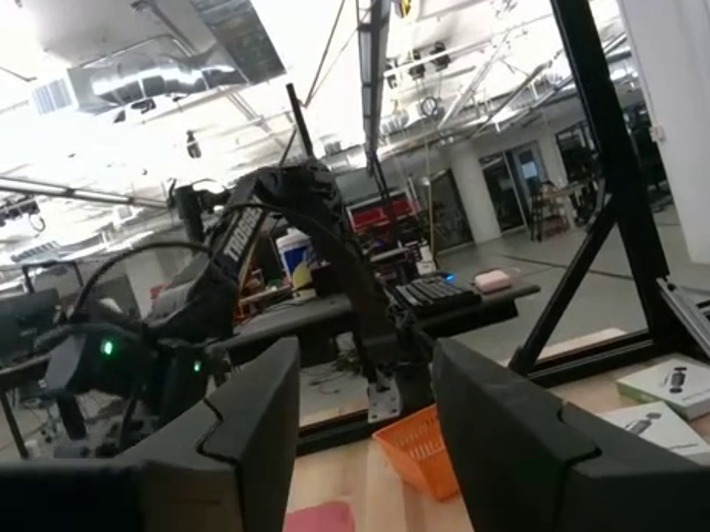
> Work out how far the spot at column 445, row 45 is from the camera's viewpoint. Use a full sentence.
The camera's distance to the spot at column 445, row 45 comes out to 4.55m.
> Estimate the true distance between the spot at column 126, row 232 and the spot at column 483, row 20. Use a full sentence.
A straight line from the spot at column 126, row 232 to the spot at column 483, row 20 would be 3.76m long.
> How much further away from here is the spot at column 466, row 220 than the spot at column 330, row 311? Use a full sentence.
The spot at column 466, row 220 is more remote from the camera than the spot at column 330, row 311 by 3.57m.
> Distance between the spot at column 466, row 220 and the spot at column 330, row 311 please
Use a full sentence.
The distance from the spot at column 466, row 220 to the spot at column 330, row 311 is 3.76m.
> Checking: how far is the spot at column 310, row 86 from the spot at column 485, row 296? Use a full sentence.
The spot at column 310, row 86 and the spot at column 485, row 296 are 3.38m apart.
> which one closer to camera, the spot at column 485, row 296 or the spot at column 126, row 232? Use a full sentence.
Out of the spot at column 485, row 296 and the spot at column 126, row 232, closest to the camera is the spot at column 485, row 296.
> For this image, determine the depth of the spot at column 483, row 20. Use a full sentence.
The spot at column 483, row 20 is at a depth of 4.49m.
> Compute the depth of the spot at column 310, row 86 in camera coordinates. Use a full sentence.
Measured from the camera, the spot at column 310, row 86 is 4.03m away.
